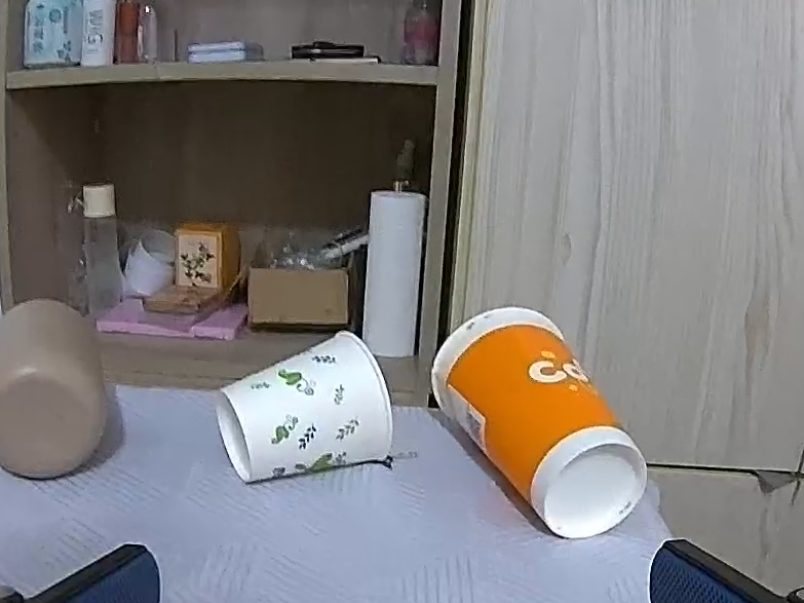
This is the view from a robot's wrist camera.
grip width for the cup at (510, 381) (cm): 7
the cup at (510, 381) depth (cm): 41
